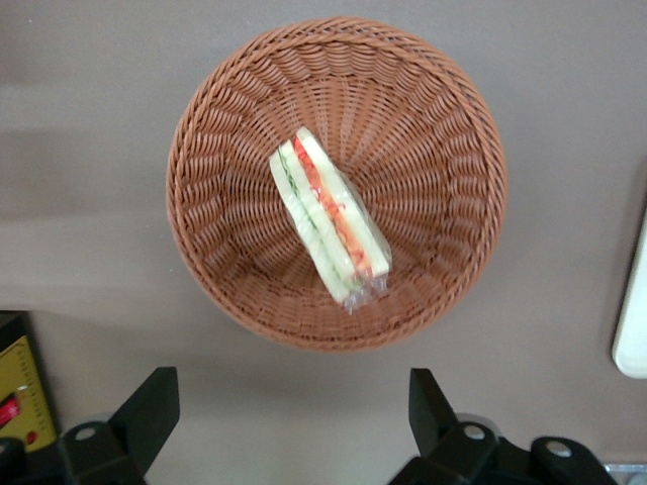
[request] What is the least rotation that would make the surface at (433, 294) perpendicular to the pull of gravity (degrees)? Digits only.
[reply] 63
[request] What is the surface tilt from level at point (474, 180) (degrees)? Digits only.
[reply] 65
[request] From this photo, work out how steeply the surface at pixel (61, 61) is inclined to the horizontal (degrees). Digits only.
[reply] 0
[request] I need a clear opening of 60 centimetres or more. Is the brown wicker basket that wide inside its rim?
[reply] no
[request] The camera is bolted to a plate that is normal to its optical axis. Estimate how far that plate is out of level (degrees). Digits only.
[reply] 19
